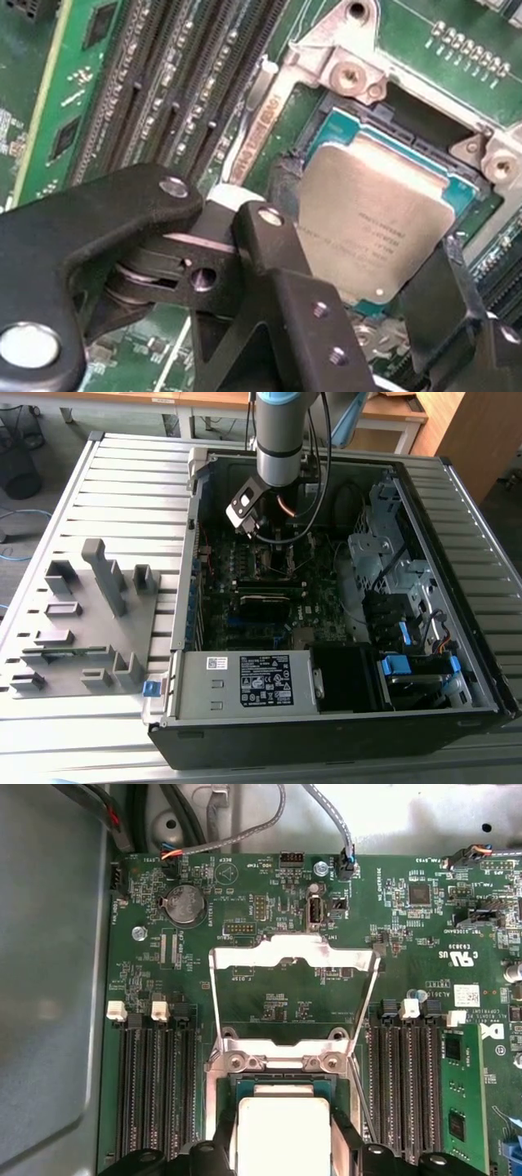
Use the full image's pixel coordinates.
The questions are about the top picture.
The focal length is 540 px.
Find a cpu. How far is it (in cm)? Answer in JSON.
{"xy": [377, 211], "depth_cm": 14.5}
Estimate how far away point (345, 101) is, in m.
0.135
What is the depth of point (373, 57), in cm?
12.8
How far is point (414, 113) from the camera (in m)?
0.137
